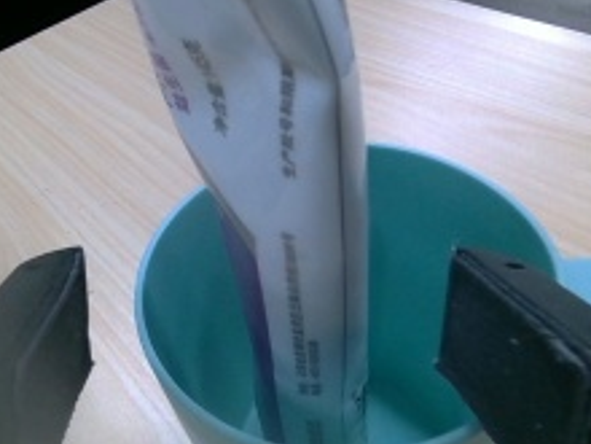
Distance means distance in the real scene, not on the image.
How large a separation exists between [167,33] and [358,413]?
93 mm

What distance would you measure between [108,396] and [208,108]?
0.168 meters

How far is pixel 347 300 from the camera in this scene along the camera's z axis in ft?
0.325

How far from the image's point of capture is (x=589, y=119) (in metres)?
0.322

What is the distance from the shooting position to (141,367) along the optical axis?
0.227 m

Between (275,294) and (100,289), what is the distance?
182 millimetres

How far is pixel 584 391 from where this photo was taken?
69 millimetres

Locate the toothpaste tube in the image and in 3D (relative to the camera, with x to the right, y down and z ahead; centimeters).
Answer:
(278, 181), at (-0.3, -0.6, 8.2)

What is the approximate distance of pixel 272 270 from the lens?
9.4 centimetres

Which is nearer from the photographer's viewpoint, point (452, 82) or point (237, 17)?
point (237, 17)

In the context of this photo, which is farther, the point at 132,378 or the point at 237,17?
the point at 132,378

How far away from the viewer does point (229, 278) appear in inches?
6.41

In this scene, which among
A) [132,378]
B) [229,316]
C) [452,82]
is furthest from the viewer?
[452,82]

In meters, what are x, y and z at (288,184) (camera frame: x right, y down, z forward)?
(-0.001, -0.005, 0.081)

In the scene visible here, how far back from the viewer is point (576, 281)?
0.131 m

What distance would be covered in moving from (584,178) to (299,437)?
0.714ft

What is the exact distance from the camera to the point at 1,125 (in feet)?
1.204

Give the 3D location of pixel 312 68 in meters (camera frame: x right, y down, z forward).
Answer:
(0.002, -0.018, 0.069)
